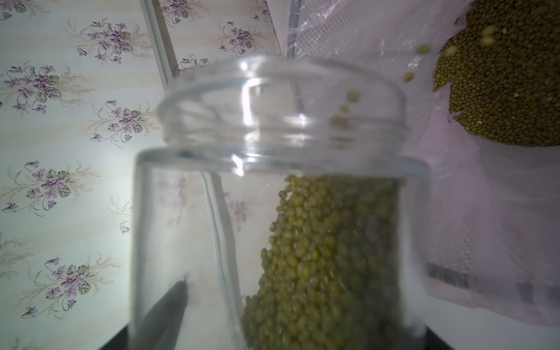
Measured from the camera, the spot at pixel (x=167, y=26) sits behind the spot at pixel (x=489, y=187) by 46.6 centimeters.
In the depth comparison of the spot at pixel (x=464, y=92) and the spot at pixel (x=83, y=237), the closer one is the spot at pixel (x=464, y=92).
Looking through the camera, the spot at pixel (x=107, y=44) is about 54.6 centimeters away.
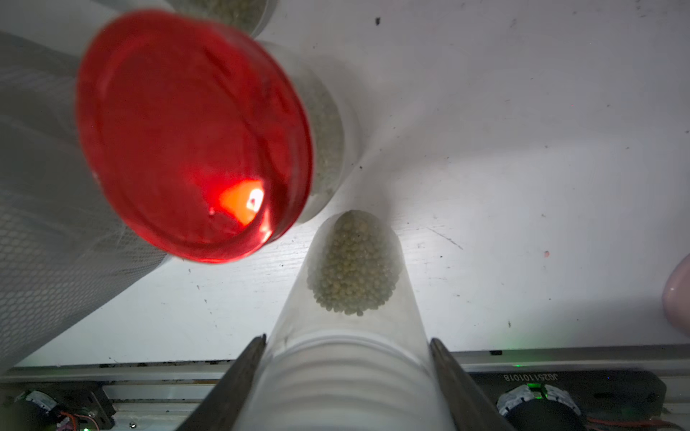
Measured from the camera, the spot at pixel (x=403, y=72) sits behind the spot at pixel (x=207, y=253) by 9.6 centimeters.
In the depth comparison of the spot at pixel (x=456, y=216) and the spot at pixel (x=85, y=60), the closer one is the spot at pixel (x=85, y=60).
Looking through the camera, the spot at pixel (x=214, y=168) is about 6.4 centimeters away.
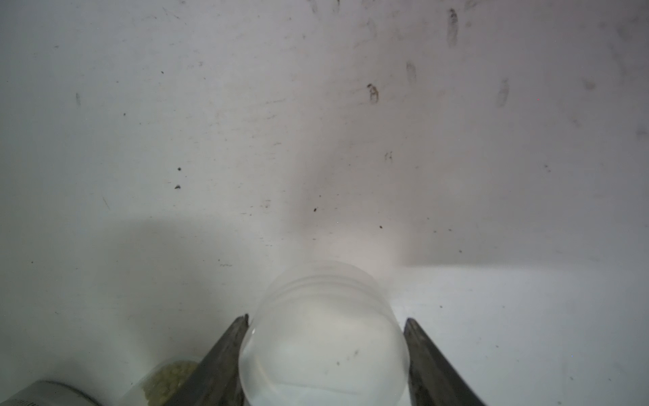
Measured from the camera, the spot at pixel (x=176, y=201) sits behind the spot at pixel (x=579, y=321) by 3.7 centimeters.
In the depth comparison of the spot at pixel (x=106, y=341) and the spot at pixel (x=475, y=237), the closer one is the spot at pixel (x=475, y=237).
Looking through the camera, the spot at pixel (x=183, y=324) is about 15.9 centimeters away.
